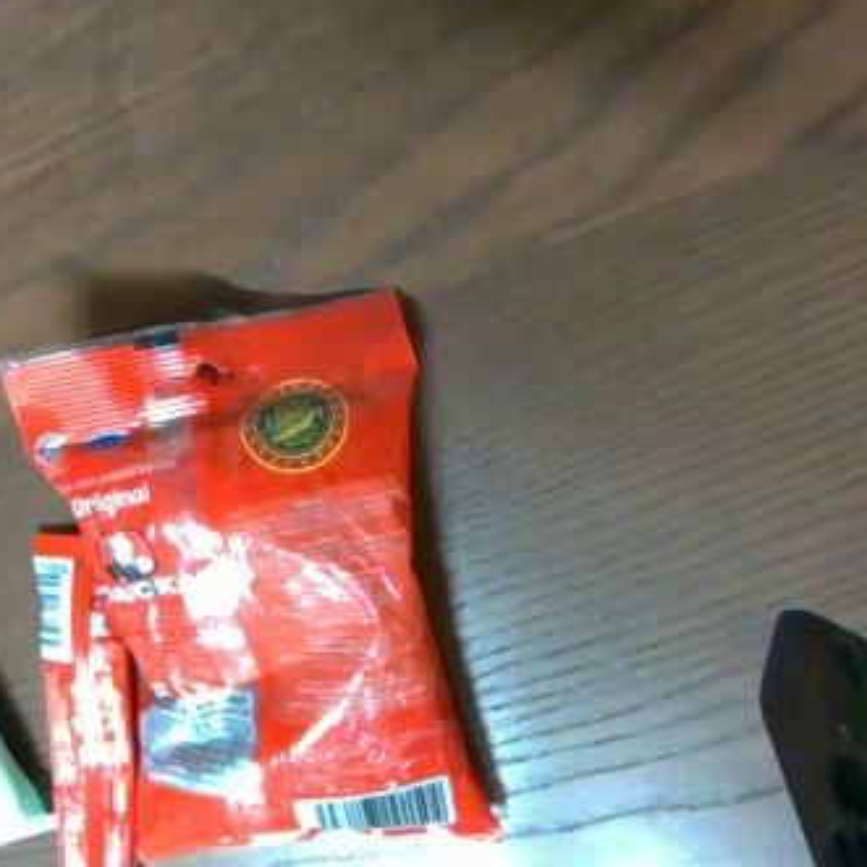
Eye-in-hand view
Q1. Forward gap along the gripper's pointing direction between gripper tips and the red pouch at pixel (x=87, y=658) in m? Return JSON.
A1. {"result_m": 0.138}

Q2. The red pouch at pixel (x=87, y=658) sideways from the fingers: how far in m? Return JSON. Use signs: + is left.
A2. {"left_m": 0.073}

